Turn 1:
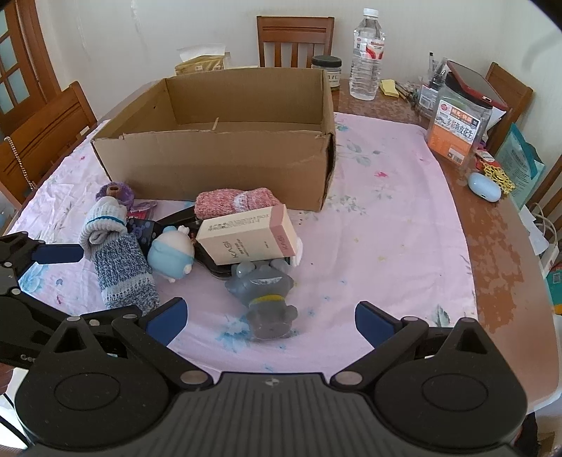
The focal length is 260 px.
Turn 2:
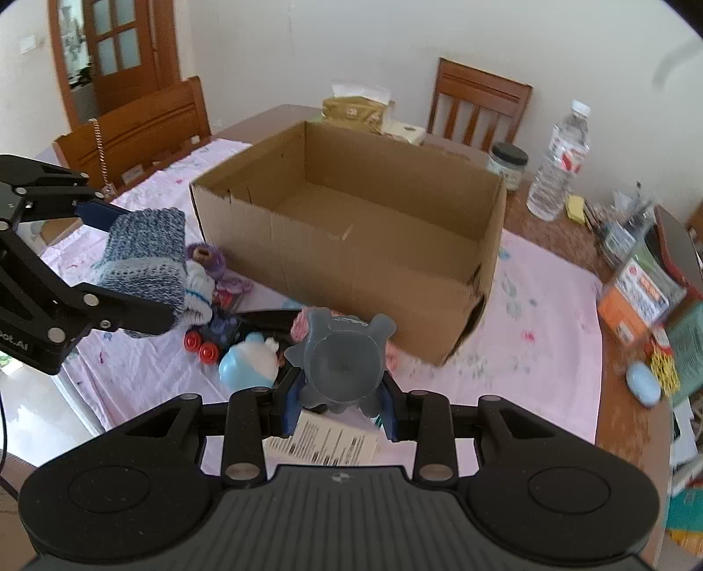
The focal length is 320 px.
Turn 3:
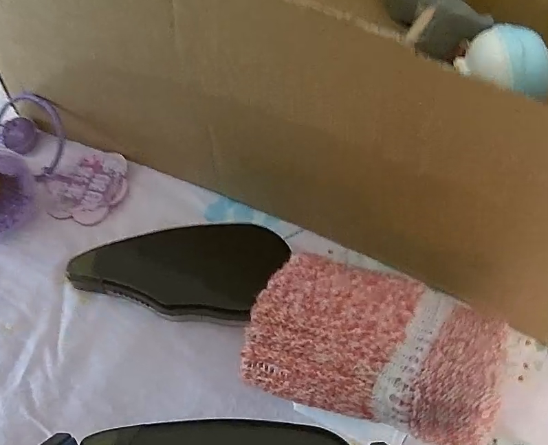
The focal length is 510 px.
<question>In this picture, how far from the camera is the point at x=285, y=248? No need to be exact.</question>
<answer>190 millimeters</answer>
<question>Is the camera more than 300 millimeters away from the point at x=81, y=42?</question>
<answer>No</answer>
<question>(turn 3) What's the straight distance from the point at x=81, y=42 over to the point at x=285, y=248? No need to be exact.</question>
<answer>107 millimeters</answer>
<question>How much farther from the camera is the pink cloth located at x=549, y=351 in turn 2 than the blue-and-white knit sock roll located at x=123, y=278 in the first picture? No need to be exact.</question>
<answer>99 millimeters</answer>
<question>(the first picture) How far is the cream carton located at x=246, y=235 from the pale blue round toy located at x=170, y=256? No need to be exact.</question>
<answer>76 millimeters</answer>
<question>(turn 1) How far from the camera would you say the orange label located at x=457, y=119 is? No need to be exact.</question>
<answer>294 millimeters</answer>
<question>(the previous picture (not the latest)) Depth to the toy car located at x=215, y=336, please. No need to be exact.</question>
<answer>264 millimeters</answer>
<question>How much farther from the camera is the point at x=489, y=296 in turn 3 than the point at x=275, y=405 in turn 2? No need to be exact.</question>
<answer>86 millimeters</answer>
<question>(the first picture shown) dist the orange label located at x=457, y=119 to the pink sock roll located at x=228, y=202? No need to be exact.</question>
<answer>361 millimeters</answer>
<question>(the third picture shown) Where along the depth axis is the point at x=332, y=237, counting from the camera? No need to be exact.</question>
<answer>203 millimeters</answer>
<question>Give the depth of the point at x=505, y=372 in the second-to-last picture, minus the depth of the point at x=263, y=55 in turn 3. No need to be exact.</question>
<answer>148 millimeters</answer>
